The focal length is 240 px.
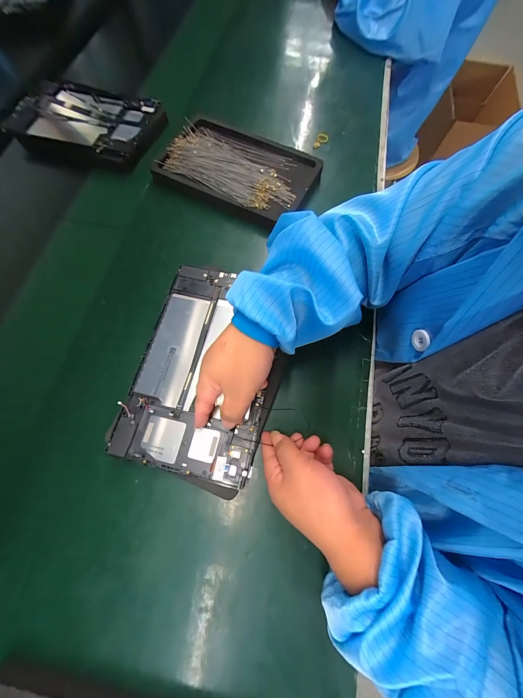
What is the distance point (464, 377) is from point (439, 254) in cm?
9.9

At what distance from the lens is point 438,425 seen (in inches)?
8.33

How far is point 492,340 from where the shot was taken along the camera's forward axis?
17.1cm

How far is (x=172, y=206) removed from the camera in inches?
15.22

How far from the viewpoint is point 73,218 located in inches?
15.60

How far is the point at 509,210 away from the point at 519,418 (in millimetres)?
134

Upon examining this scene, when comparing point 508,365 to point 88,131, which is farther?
point 88,131

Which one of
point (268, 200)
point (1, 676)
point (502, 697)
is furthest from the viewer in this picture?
point (268, 200)

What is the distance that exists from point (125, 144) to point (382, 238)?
0.472 metres

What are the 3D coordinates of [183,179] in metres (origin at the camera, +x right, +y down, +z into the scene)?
(-0.126, -0.273, 0.395)

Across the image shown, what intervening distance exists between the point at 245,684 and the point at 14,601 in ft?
0.732

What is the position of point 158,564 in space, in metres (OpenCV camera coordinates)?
(-0.104, 0.219, 0.248)

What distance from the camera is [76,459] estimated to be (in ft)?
0.901

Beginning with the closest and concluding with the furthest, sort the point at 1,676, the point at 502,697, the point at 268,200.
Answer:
the point at 502,697 → the point at 1,676 → the point at 268,200

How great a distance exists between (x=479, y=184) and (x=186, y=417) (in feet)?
1.021

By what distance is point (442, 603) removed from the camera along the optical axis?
0.152 metres

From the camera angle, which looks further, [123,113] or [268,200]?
[123,113]

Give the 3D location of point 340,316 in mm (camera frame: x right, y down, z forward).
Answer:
(63, -26, 196)

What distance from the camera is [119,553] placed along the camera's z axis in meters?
0.249

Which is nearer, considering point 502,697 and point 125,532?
point 502,697

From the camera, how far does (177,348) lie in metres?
0.293

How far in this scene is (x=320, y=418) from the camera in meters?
0.291

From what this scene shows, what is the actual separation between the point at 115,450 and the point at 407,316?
12.77 inches
